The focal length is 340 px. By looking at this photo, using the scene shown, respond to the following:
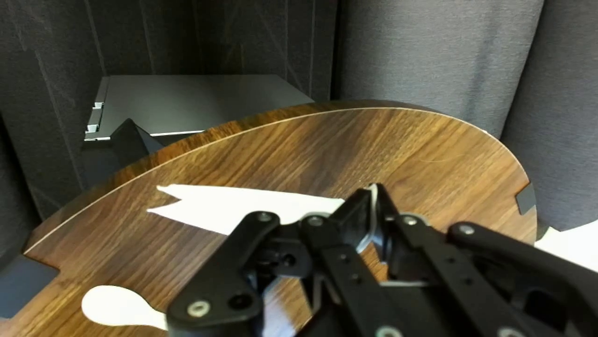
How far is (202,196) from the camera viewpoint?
25.6 centimetres

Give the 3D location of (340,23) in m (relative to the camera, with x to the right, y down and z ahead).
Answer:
(0.135, -0.504, 1.181)

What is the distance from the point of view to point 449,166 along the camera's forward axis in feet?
1.159

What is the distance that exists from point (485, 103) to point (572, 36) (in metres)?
0.300

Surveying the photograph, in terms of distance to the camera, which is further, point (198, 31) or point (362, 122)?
point (198, 31)

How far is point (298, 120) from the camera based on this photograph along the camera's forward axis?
259 mm

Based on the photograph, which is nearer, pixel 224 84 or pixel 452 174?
pixel 452 174

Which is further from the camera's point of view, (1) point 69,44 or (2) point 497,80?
(2) point 497,80

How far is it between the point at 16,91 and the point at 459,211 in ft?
4.033

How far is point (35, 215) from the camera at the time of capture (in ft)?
3.716

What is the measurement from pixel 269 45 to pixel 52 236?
1.073 meters

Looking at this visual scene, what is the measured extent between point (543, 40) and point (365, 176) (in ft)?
3.890

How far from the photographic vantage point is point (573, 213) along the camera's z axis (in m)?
1.254

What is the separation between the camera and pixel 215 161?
0.810 feet

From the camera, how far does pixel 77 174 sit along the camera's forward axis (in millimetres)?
1167

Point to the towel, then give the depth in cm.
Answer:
(238, 203), 27.1 cm

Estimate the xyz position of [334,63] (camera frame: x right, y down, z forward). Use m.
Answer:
(0.124, -0.399, 1.292)

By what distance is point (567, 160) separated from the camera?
1.180m
